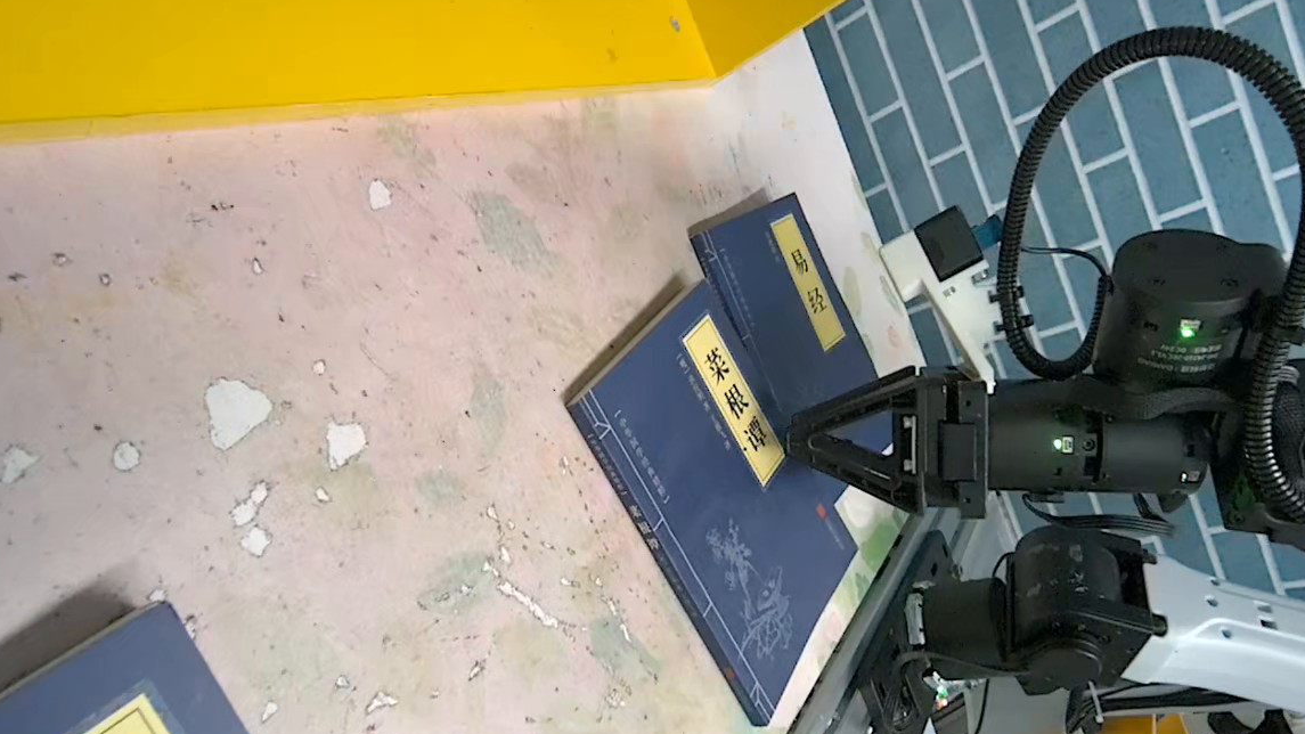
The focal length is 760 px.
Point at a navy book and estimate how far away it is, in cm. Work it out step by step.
Location: (747, 537)
Opposite edges: (637, 335), (812, 631)
Size in pixels = sqrt((812 - 637)^2 + (631 - 335)^2) = 344 px
Actual size ≈ 18.7 cm
Distance from the camera = focal length * actual size / size in pixels = 760 * 18.7 / 344 = 41.3 cm
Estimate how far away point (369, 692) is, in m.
0.246
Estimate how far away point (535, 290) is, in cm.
35.1
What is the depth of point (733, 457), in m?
0.421
